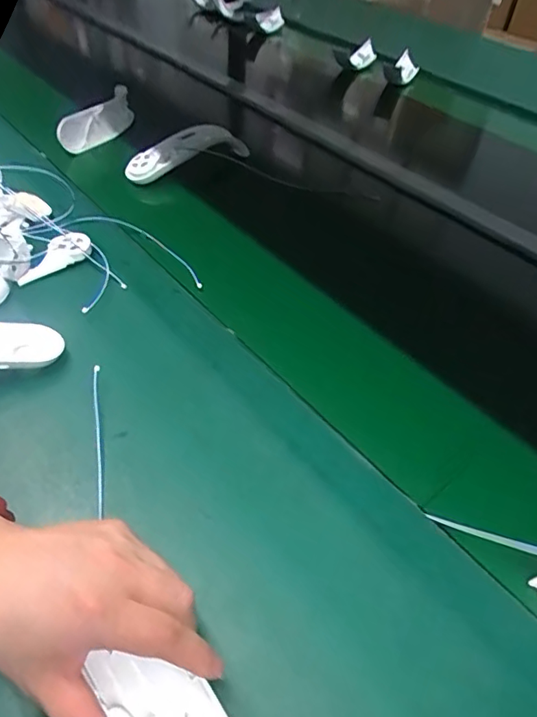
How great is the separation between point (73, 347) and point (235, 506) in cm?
23.5

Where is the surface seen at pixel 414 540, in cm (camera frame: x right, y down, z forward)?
(11.0, 13.8, 37.5)

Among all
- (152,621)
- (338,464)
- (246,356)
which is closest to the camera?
(152,621)

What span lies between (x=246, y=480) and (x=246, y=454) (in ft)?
0.078

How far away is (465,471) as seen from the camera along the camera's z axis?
1.604 ft

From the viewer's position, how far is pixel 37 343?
18.76 inches

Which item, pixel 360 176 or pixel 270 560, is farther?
pixel 360 176

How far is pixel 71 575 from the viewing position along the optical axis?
0.875 feet

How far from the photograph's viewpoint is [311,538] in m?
0.380

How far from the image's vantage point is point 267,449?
429 mm

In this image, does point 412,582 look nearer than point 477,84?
Yes

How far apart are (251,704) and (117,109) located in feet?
2.995

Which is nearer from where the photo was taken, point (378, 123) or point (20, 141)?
point (20, 141)

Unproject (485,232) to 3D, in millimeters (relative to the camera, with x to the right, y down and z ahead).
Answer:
(309, -179, 704)

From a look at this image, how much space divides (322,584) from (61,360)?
0.319m

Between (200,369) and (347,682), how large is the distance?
28.4 centimetres

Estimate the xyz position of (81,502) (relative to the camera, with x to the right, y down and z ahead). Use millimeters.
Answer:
(-150, 115, 396)

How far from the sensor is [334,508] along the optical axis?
1.286 ft

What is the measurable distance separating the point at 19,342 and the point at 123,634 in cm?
31.4

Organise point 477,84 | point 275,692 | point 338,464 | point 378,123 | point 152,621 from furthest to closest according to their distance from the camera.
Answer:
point 378,123 → point 477,84 → point 338,464 → point 275,692 → point 152,621

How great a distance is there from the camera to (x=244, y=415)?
451mm

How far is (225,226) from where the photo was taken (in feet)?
2.308

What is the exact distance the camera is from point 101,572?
0.886ft
